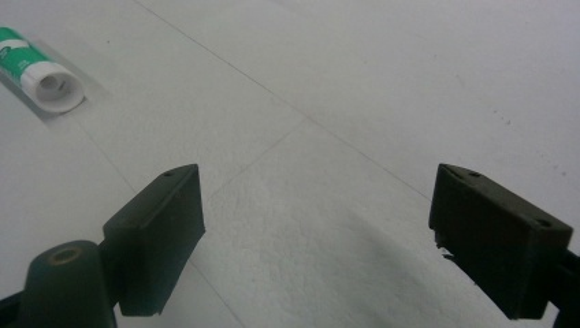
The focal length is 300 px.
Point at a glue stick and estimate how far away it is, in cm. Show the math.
Position in the image: (37, 64)
Opposite edges: (19, 88), (47, 56)
Apparent span = √((47 - 19)² + (88 - 56)²) = 43 px
Physical span ≈ 2.3 cm
Distance from the camera = focal length · physical span / apparent span = 300 · 2.3 / 43 = 16.0 cm
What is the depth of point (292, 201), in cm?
14.0
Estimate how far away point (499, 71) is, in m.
0.189
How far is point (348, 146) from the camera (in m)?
0.158
